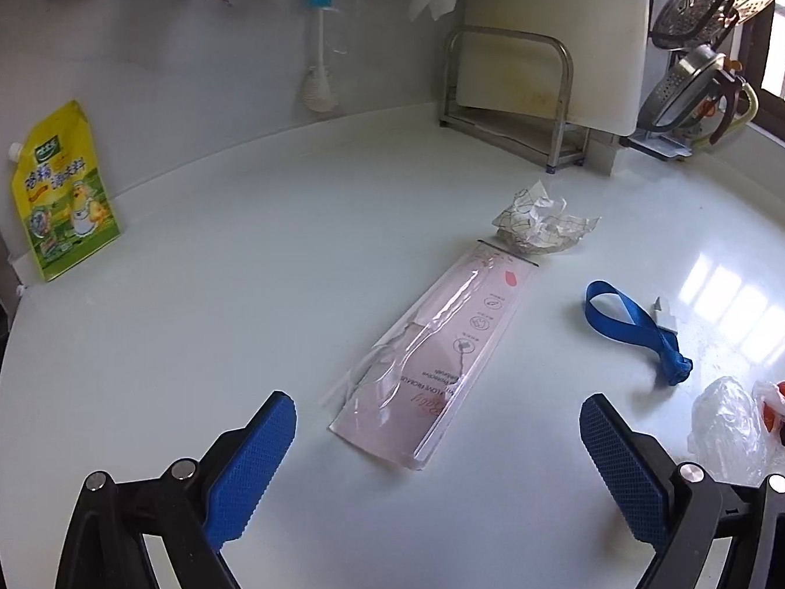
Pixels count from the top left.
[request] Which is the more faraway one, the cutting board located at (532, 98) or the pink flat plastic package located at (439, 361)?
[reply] the cutting board
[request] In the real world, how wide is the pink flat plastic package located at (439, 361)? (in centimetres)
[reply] ~5.7 cm
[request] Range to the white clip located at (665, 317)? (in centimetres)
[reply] ~22.3 cm
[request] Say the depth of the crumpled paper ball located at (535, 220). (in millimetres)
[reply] ~232 mm
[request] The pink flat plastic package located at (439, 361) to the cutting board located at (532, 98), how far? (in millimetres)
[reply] ~358 mm
